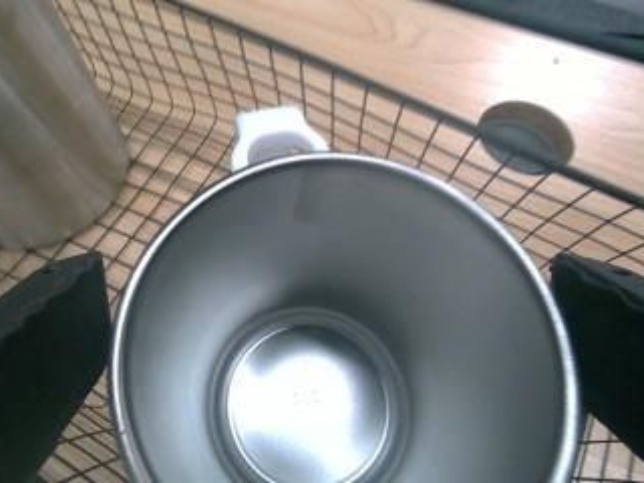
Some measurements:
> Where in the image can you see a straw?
No straw in view, so I can't say.
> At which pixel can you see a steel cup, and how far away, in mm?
(312, 333), 124 millimeters
